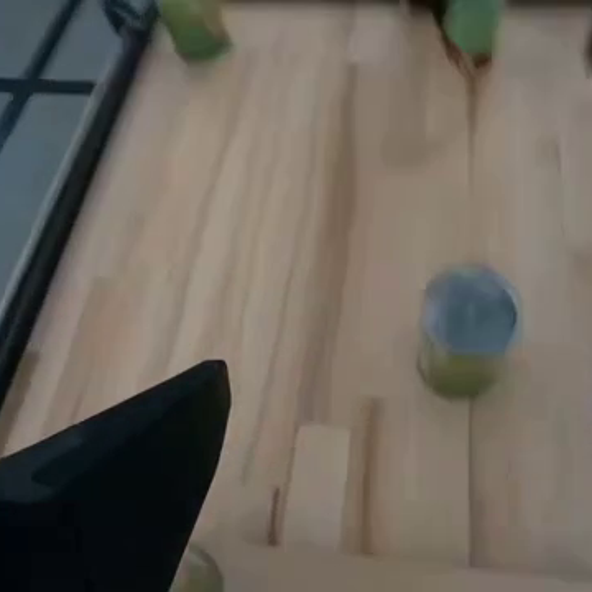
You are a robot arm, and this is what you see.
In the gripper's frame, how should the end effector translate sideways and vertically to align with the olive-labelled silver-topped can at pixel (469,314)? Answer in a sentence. It's 5.2 centimetres right and 7.7 centimetres down in the gripper's frame.
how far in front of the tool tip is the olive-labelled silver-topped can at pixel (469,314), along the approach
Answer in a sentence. Moving straight along its axis, the tool tip reaches the level of the olive-labelled silver-topped can at pixel (469,314) after 24.2 centimetres.
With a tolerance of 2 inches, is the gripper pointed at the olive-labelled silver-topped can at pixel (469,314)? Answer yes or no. no
